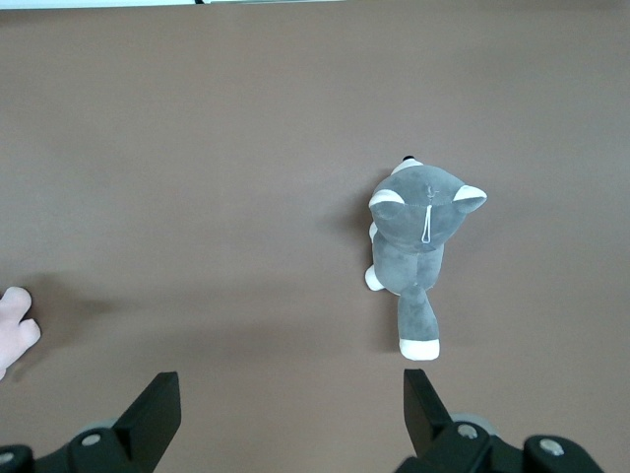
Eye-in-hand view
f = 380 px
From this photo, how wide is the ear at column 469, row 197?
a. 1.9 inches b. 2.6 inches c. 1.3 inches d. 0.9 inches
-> c
